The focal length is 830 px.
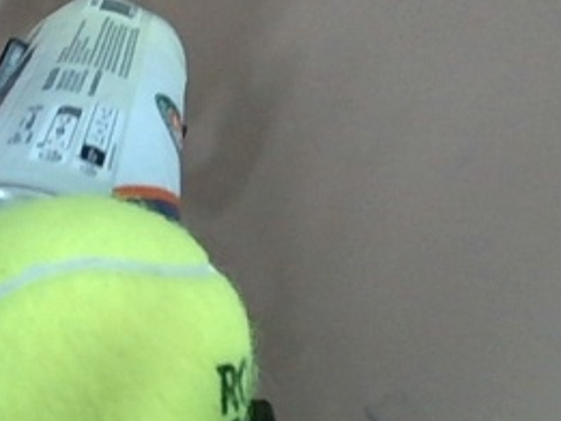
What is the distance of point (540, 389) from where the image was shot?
47.7 centimetres

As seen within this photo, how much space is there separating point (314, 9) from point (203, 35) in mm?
52

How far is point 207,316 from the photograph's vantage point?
5.27 inches

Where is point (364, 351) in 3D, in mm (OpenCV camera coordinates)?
(42, 73, 460)

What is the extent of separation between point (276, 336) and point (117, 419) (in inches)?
13.06

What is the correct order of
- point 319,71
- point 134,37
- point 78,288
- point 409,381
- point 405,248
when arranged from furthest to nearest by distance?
point 409,381 → point 405,248 → point 319,71 → point 134,37 → point 78,288

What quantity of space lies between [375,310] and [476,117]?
0.366 feet

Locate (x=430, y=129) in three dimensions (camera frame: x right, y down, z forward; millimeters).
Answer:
(70, -39, 411)

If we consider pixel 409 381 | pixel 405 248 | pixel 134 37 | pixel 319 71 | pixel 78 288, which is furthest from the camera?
pixel 409 381

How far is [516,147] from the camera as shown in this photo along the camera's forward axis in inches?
16.50

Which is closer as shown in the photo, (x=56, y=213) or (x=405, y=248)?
(x=56, y=213)

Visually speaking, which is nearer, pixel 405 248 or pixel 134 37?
pixel 134 37

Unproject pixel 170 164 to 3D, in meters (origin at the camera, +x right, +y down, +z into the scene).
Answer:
(-0.030, -0.012, 0.223)

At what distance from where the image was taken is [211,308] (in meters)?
0.135

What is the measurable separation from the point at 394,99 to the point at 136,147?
0.708 ft

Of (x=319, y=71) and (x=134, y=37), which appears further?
(x=319, y=71)

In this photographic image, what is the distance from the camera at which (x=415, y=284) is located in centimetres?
44.4

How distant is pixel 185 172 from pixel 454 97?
131mm

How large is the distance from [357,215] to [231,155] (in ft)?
0.230

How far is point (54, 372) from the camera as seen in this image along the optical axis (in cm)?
12.2

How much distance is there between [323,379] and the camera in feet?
1.528

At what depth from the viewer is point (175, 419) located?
0.415 feet

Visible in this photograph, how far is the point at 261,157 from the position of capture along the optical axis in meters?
0.408
